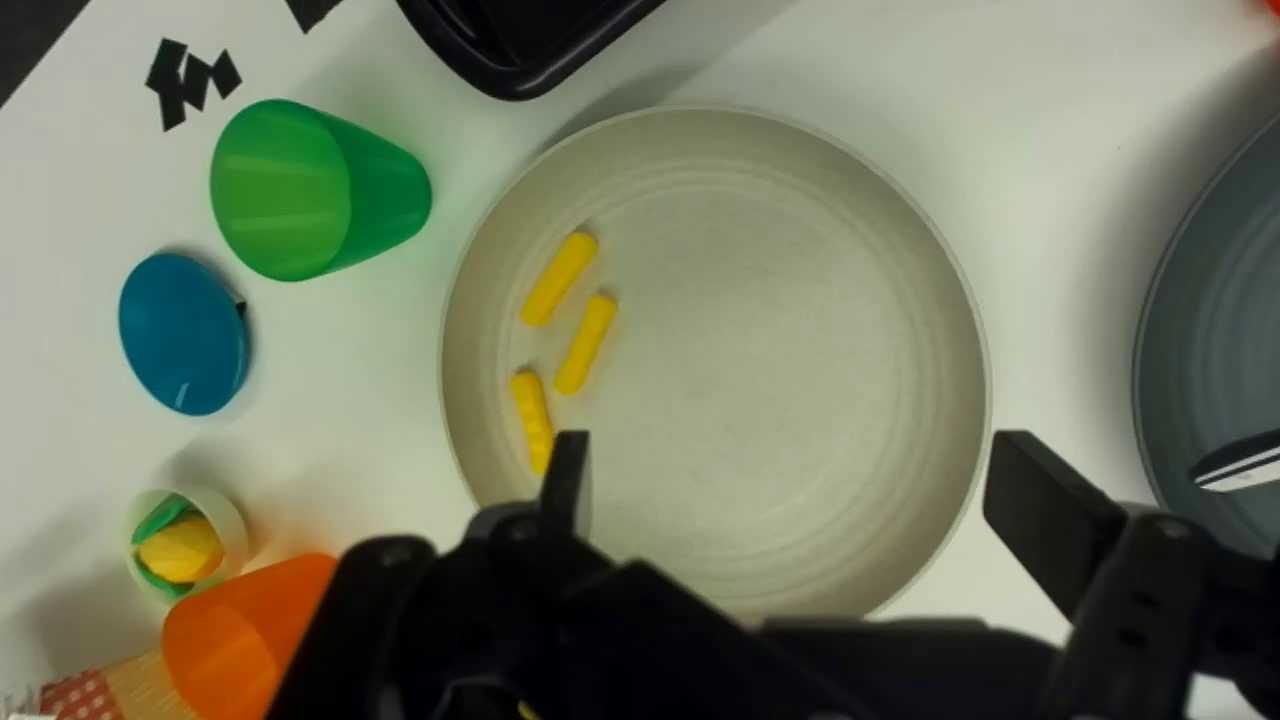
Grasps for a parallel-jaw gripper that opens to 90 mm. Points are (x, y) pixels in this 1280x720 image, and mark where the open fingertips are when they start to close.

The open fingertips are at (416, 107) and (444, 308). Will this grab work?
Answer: No

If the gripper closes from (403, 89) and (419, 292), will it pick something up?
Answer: No

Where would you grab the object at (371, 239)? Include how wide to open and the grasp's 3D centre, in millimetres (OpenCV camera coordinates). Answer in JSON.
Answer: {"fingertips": [[322, 93], [330, 289]], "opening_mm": 90, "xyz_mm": [-149, -79, 345]}

